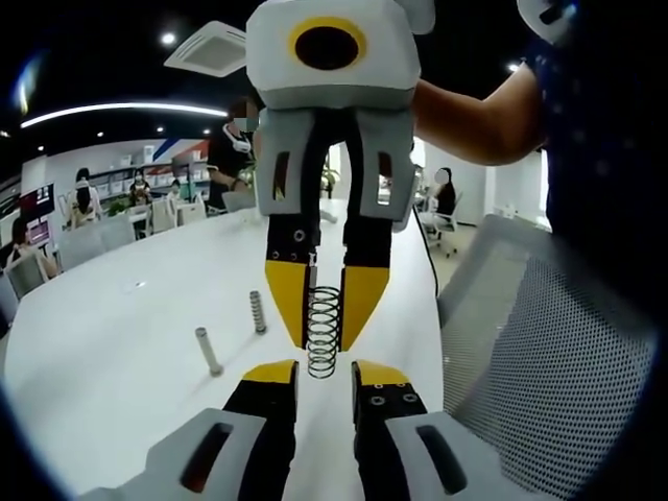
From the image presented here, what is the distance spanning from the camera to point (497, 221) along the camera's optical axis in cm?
25.9

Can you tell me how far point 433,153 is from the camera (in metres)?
4.301

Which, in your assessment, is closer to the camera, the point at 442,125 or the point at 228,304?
the point at 442,125

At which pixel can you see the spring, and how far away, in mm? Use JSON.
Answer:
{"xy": [323, 327], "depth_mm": 109}

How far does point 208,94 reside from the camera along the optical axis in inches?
108.91

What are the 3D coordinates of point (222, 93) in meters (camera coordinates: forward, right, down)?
(2.905, -2.026, -3.131)

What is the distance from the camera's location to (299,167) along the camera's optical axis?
0.104 m

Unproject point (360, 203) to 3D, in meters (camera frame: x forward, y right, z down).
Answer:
(0.103, 0.014, -0.027)

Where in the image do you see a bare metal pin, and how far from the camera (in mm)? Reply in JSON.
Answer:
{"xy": [208, 351], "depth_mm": 181}

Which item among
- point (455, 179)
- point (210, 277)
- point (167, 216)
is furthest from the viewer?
point (455, 179)

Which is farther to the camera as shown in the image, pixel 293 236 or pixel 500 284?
pixel 500 284

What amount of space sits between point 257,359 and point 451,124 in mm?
350

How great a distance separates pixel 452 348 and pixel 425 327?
0.054m

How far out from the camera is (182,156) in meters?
2.981

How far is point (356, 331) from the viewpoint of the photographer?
10.7cm

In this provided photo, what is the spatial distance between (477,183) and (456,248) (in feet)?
7.502

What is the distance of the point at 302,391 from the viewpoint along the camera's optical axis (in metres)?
0.182

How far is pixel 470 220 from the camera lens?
4.448m

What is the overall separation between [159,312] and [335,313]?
34.6 centimetres
